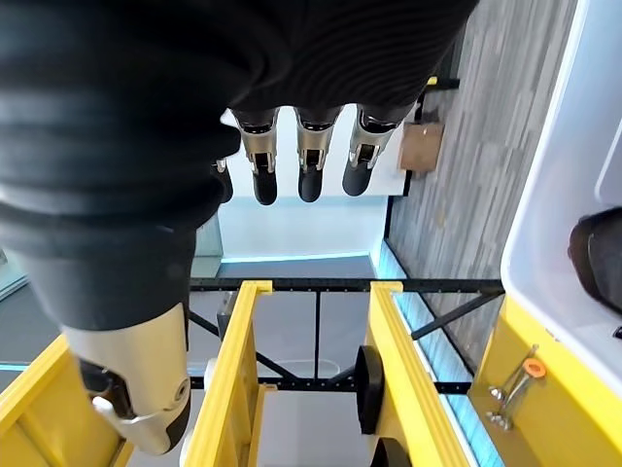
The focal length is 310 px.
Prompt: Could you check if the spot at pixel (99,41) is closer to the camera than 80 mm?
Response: yep

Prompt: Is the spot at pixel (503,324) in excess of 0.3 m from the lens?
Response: yep

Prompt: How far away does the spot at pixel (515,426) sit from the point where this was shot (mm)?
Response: That's 658 mm.

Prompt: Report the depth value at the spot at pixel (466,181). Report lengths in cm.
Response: Its depth is about 121.2 cm.

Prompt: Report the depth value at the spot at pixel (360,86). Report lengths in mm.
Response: About 82 mm.

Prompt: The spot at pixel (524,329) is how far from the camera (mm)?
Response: About 644 mm.

